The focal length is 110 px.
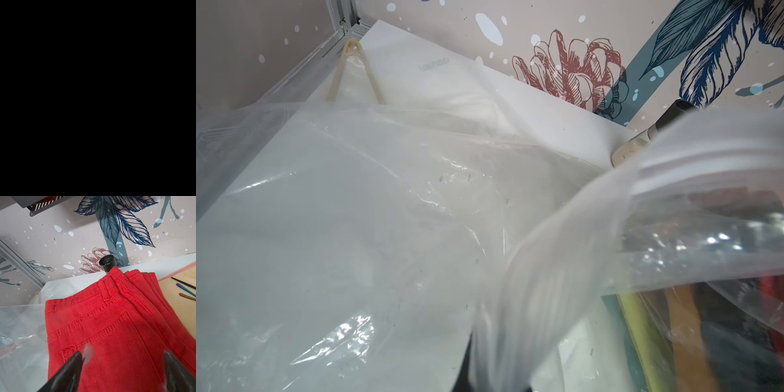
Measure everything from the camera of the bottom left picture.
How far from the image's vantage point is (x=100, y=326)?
20.0 centimetres

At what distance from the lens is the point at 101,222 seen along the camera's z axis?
1.613 feet

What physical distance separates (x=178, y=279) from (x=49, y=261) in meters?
0.709

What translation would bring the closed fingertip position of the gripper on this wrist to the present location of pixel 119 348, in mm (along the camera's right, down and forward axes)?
(12, 27, 71)

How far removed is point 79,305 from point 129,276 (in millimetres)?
119

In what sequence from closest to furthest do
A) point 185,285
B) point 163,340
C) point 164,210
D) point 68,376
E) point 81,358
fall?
point 68,376 < point 81,358 < point 163,340 < point 185,285 < point 164,210

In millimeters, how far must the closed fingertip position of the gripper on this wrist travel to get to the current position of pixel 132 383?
71

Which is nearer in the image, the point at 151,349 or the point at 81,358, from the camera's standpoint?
the point at 81,358

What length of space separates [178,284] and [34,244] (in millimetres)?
732

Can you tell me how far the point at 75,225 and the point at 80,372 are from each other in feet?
1.867

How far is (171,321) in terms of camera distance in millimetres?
170

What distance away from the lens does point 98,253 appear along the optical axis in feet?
1.968

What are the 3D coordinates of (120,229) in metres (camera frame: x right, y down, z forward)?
(0.106, -0.272, 0.485)

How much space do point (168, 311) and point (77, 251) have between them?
56.1cm

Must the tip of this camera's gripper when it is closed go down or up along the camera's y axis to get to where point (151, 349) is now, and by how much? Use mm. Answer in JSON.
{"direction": "down", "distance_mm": 21}

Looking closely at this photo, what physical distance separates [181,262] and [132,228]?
0.254 meters

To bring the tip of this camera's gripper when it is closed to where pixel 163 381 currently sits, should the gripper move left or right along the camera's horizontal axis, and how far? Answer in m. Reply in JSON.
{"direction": "right", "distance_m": 0.053}

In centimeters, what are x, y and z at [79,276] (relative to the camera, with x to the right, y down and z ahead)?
(-10.3, -9.4, 69.2)

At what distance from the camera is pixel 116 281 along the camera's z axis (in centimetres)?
23.3

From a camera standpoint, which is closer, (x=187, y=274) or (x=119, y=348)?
(x=119, y=348)

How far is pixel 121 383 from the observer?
0.140 meters

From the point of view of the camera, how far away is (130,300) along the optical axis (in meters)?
0.201

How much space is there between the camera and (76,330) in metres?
0.211

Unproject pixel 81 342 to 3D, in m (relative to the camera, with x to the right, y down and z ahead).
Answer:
(-0.026, 0.077, 0.197)

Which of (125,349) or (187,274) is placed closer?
(125,349)

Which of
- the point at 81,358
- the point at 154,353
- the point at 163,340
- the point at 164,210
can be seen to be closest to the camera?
the point at 81,358

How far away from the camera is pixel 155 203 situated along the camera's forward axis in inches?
14.98
